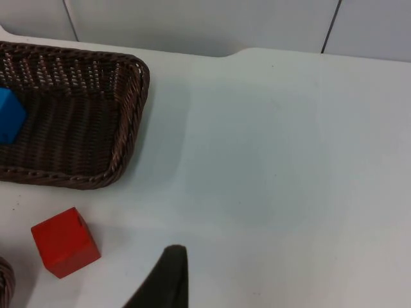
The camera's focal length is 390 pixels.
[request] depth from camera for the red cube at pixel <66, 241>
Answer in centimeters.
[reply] 40.6 centimeters
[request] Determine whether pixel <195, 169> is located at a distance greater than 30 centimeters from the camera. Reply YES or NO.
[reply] YES
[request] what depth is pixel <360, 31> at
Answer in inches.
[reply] 22.0 inches
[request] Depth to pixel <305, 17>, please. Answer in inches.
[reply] 21.7 inches
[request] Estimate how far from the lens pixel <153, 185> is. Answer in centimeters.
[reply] 49.2 centimeters
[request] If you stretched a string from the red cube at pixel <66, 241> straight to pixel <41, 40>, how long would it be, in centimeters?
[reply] 36.1 centimeters
